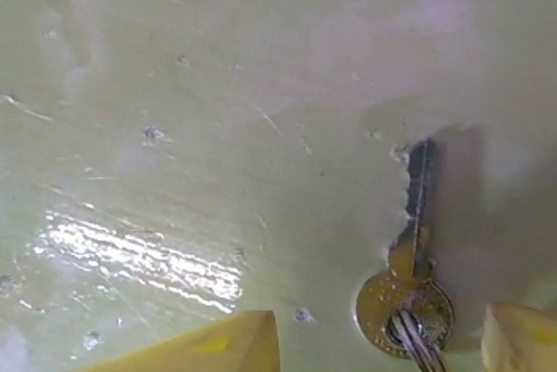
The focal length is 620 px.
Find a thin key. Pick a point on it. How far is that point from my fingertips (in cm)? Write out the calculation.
Where the fingertips would meet: at (379, 337), depth ≈ 9.3 cm
Thin key: at (412, 261), depth ≈ 9.8 cm
Ahead = object depth - fingertip depth = 9.8 - 9.3 = 0.5 cm
Right of the fingertips ≈ 0.5 cm
Down from the fingertips ≈ -1.0 cm
Total distance = √(ahead² + right² + down²) = √(0.5² + 0.5² + (-1.0)²) = 1.2 cm
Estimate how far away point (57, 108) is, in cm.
10.7
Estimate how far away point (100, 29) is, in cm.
10.5
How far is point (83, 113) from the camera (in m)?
0.106
